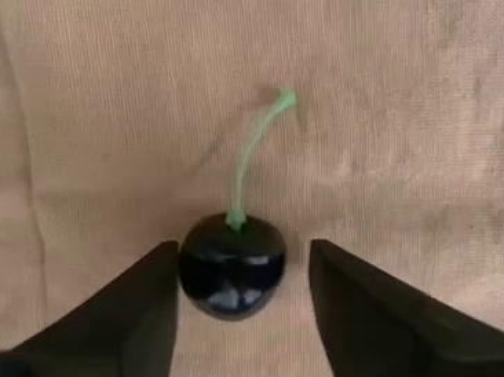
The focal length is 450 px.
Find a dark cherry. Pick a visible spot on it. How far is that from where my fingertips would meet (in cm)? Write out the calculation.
Where the fingertips would meet: at (251, 259), depth ~ 10.9 cm
Dark cherry: at (232, 262), depth ~ 10.2 cm
Ahead = object depth - fingertip depth = 10.2 - 10.9 = -0.7 cm
Right of the fingertips ~ -0.5 cm
Down from the fingertips ~ 0.0 cm
Total distance = sqrt(ahead**2 + right**2 + down**2) = sqrt((-0.7)**2 + (-0.5)**2 + 0.0**2) = 0.9 cm
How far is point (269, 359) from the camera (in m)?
0.125
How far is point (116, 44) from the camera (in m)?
0.109
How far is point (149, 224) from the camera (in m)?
0.118
